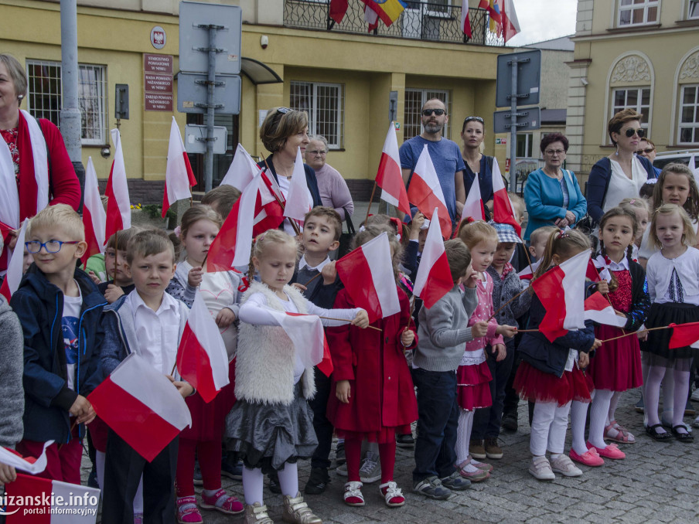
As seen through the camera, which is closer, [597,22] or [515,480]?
[515,480]

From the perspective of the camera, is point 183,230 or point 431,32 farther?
point 431,32

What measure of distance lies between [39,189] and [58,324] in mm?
1102

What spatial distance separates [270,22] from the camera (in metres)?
19.8

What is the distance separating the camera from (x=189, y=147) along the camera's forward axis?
7.37 meters

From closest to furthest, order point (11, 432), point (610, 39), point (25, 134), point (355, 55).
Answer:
1. point (11, 432)
2. point (25, 134)
3. point (355, 55)
4. point (610, 39)

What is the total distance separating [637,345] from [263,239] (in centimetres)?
285

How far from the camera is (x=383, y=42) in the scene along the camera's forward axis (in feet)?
71.3

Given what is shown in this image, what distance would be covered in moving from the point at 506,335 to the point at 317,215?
4.18ft

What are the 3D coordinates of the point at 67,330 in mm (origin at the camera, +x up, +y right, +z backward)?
(-292, -1203, -3169)

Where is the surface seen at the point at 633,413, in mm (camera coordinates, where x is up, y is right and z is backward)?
(-1206, 2267, -5913)

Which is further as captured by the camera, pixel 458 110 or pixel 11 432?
pixel 458 110

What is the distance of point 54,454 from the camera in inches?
123

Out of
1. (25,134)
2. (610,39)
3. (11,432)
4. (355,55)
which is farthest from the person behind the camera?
(610,39)

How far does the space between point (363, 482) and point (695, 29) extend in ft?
86.6

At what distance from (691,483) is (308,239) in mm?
2753

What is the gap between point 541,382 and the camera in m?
4.60

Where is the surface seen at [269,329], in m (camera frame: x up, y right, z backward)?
(-0.33, -0.39, -3.64)

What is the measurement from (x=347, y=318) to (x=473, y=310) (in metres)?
0.95

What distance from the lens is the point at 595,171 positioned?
6.45 metres

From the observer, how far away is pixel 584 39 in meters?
28.6

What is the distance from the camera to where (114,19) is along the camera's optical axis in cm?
1773

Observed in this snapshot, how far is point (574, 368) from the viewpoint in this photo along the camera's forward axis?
4.69 metres
